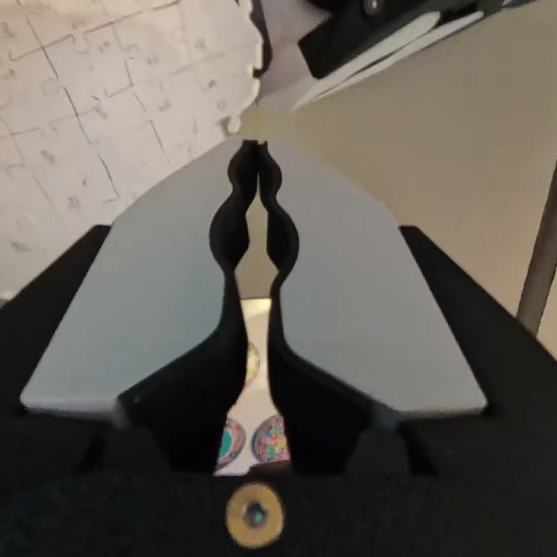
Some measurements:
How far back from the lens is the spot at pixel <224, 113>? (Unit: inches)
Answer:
About 6.3 inches.
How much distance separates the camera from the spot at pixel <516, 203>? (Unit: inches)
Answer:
About 11.5 inches.
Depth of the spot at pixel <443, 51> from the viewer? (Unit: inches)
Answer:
About 8.8 inches.
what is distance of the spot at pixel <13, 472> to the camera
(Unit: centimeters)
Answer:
About 6.0 centimeters.
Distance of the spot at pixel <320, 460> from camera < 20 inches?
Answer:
Yes.
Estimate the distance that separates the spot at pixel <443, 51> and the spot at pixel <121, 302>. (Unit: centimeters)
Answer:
About 21.5 centimeters.
